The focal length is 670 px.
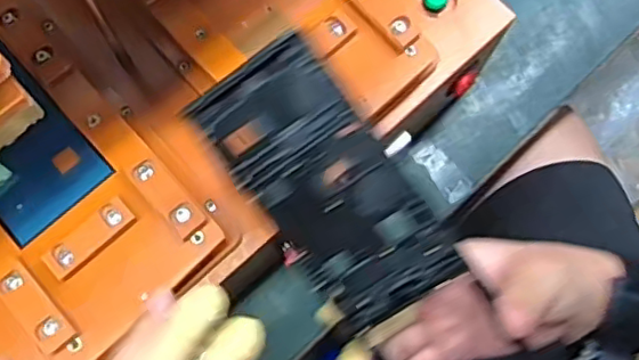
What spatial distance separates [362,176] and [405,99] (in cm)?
13.8

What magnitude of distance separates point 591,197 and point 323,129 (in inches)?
16.46

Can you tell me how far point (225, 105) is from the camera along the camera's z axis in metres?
0.330

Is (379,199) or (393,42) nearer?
(379,199)

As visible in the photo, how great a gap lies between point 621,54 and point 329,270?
0.811 meters

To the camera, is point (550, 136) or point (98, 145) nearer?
point (98, 145)

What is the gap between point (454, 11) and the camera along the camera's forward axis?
480mm

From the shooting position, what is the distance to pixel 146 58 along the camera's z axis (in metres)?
0.491

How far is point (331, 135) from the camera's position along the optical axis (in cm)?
33.4

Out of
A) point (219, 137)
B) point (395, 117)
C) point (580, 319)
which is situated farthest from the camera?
point (395, 117)

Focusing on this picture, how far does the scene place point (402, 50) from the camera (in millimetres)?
429

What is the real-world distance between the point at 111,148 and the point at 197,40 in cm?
8.9

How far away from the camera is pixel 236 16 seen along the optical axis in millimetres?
441

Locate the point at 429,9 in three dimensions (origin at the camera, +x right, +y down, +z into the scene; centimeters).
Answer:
(7.8, -12.1, 48.0)

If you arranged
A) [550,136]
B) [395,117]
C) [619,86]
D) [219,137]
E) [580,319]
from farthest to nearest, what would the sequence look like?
[619,86]
[550,136]
[395,117]
[580,319]
[219,137]

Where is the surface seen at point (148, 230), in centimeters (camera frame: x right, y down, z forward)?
(-10.1, 3.0, 39.7)

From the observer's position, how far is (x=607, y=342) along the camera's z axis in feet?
1.340

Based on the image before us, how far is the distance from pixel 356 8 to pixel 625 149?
869 millimetres

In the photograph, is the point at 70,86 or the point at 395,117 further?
the point at 395,117

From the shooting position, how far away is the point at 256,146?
1.106 ft

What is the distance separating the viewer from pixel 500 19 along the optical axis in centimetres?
48.0

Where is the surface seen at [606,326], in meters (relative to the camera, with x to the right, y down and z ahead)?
(0.172, 0.088, 0.405)

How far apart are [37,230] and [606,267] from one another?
0.343m
